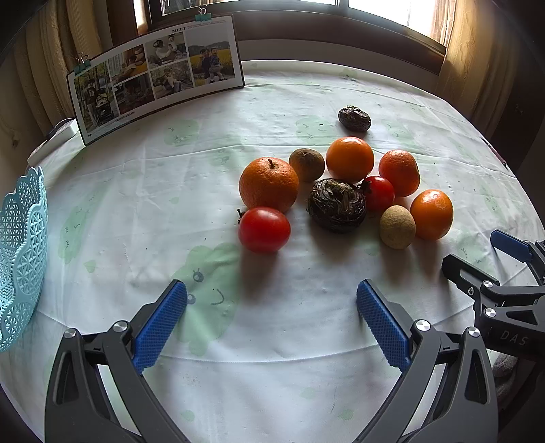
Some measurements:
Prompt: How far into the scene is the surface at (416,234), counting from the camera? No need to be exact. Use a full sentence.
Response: In camera coordinates, the surface at (416,234) has a depth of 13 cm.

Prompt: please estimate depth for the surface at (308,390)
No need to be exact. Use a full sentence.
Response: The surface at (308,390) sits 8 cm from the camera.

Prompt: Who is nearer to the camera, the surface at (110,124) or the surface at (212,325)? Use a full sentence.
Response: Weighing the surface at (110,124) against the surface at (212,325) for camera distance, the nearer is the surface at (212,325).

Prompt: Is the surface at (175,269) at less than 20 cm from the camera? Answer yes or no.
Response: Yes

